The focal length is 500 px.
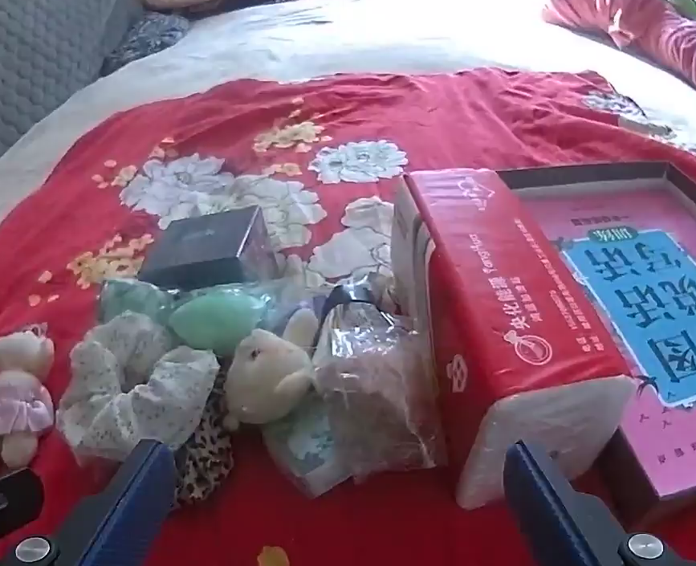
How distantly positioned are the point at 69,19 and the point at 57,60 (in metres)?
0.185

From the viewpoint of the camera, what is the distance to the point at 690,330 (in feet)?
0.936

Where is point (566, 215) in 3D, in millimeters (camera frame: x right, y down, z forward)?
(188, -60, 398)

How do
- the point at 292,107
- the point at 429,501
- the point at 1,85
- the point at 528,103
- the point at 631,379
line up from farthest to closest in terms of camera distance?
1. the point at 1,85
2. the point at 292,107
3. the point at 528,103
4. the point at 429,501
5. the point at 631,379

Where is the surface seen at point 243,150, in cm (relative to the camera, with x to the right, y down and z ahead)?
(-12.7, -16.3, 58.6)

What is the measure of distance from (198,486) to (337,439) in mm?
76

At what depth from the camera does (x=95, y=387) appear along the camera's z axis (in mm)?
249

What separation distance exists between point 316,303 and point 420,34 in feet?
3.106

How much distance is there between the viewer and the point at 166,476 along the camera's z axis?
109 mm

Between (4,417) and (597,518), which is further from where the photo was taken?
(4,417)

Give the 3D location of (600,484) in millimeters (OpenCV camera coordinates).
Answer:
(132, 103, 219)

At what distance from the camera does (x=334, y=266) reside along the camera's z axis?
378mm

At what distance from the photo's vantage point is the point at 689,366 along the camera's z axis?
0.263 m

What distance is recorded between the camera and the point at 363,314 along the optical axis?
27.8 centimetres

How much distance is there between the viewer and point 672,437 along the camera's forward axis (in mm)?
227

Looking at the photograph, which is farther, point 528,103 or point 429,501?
point 528,103

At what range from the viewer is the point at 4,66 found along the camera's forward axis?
2.733ft

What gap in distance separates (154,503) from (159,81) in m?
1.034

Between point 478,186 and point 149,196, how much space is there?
0.386 m

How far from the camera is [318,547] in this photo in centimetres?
21.8

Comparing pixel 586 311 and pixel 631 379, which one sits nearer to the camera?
pixel 631 379

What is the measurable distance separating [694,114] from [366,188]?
589mm

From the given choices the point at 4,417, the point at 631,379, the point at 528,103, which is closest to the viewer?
the point at 631,379
